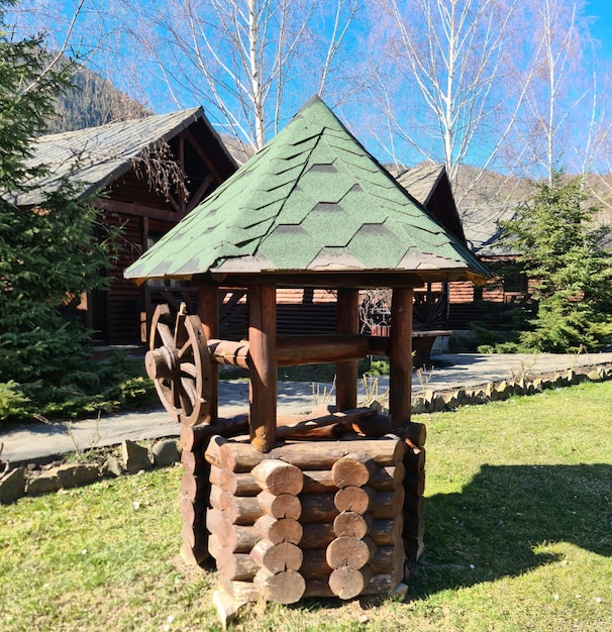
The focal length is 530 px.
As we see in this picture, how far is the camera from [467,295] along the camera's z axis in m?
22.0

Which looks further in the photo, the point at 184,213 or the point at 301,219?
the point at 184,213

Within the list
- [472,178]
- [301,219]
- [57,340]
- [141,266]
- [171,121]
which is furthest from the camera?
[472,178]

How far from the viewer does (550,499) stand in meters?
4.73

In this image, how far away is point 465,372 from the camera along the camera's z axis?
38.0ft

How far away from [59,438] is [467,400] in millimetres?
5897

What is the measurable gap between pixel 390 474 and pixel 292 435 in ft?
2.75

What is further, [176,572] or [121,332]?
[121,332]

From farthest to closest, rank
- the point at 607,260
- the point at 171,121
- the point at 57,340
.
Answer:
the point at 607,260 > the point at 171,121 > the point at 57,340

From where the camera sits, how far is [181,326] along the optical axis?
343 cm

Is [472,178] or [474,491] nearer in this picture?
[474,491]

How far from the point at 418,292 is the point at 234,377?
7227 mm

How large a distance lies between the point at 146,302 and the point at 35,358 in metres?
4.08

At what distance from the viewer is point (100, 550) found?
359cm

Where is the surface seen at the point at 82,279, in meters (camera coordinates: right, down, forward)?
(-3.14, -0.52, 7.48)

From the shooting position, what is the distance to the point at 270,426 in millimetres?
3076

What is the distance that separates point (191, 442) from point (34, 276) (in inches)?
187

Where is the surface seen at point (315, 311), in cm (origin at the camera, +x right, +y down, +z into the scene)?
(30, -14, 1666)

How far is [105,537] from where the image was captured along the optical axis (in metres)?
3.80

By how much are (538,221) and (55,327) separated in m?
14.5

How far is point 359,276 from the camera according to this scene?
10.7ft

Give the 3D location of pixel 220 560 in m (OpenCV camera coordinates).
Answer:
(-0.51, 1.46, 3.18)

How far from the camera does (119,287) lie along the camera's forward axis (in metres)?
12.1
